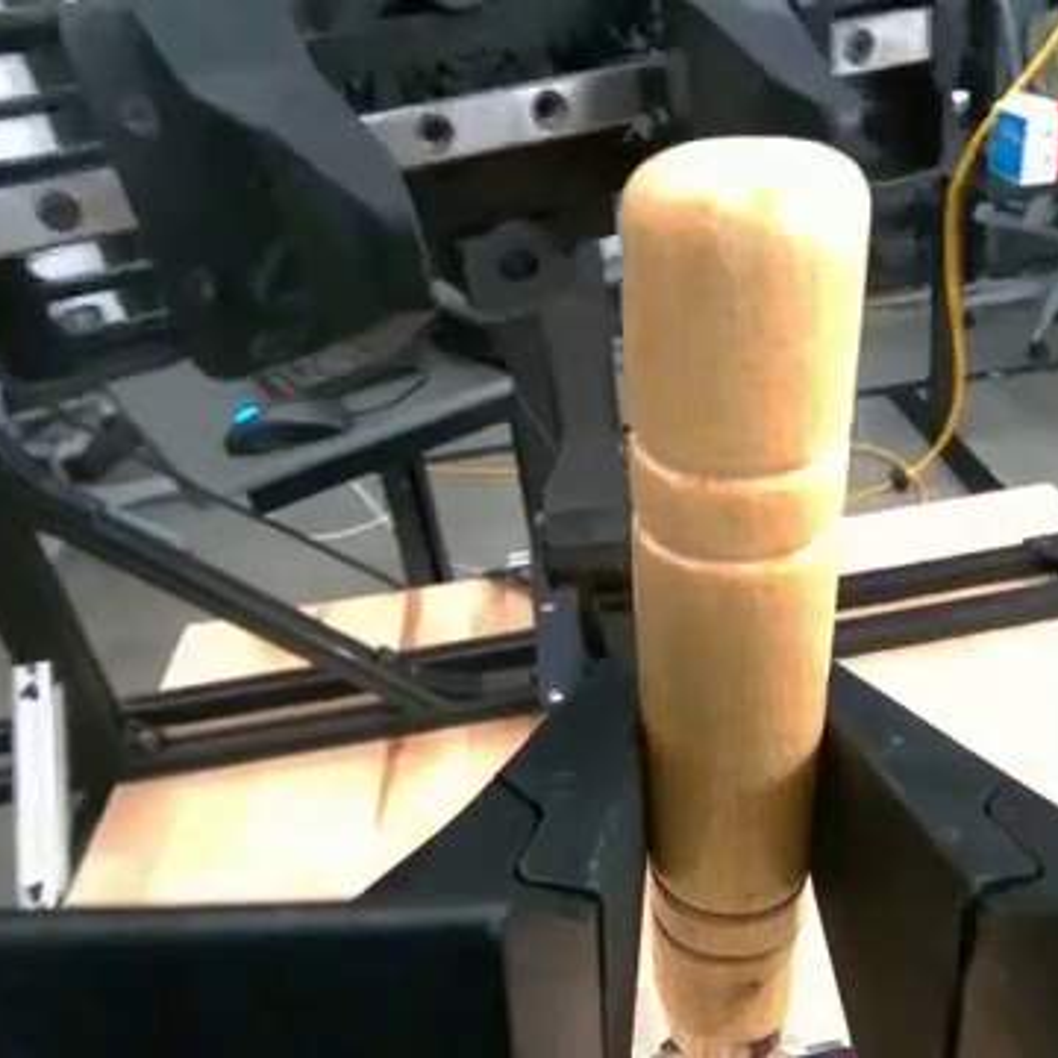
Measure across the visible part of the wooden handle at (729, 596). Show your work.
True span ≈ 1.6 cm
Endpoints: (636, 596), (833, 596)
Span in the image = 833 − 636 = 197 px
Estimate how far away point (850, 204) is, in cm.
6.1
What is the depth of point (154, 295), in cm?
16.3
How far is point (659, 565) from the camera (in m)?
0.07
